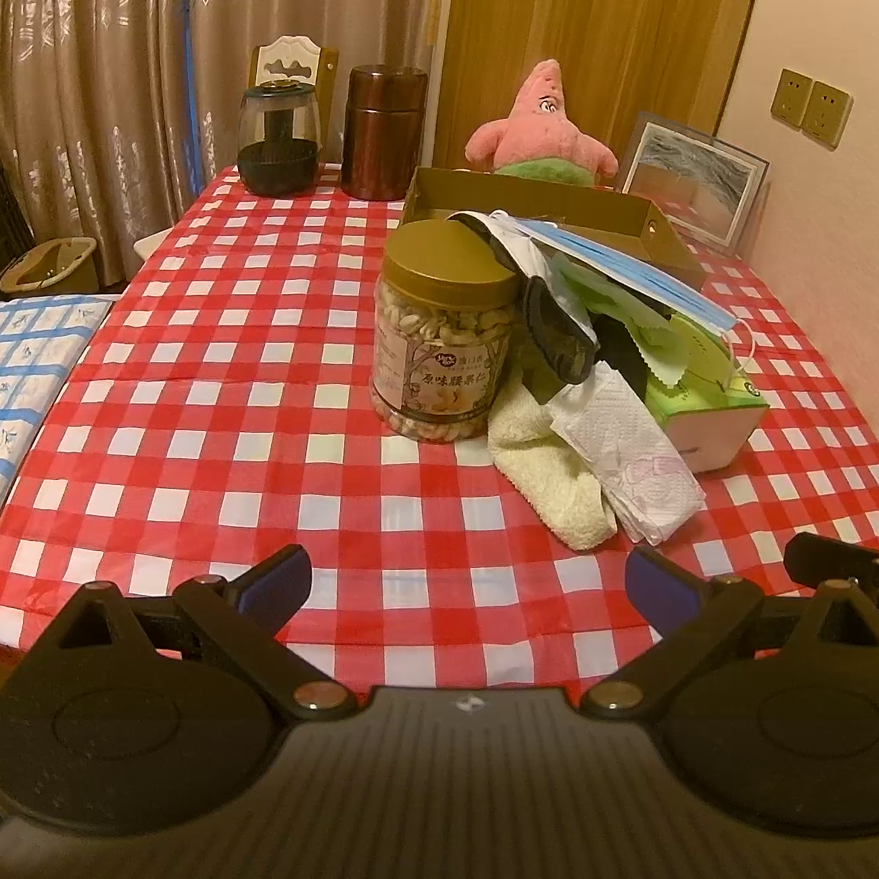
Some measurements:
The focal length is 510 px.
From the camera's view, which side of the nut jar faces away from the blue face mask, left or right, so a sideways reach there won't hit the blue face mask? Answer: Left.
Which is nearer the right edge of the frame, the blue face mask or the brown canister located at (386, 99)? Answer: The blue face mask.
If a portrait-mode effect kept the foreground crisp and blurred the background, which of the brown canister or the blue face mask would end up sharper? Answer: The blue face mask.
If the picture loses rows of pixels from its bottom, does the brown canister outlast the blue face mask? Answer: Yes.
